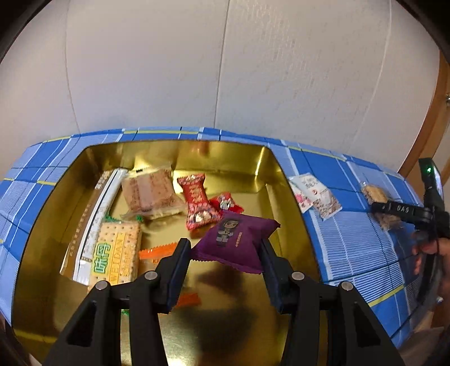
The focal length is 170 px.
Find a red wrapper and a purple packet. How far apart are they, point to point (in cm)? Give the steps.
Red wrapper: pixel (202, 214), depth ≈ 17.7 cm
Purple packet: pixel (232, 243), depth ≈ 11.5 cm
Difference in the image plane ≈ 3.1 cm
Depth difference = 17.7 - 11.5 = 6.2 cm
Straight-line distance = sqrt(difference in the image plane^2 + depth difference^2) = sqrt(3.1^2 + 6.2^2) = 6.9 cm
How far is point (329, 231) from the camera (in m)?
0.20
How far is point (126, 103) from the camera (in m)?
0.31
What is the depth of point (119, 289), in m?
0.06
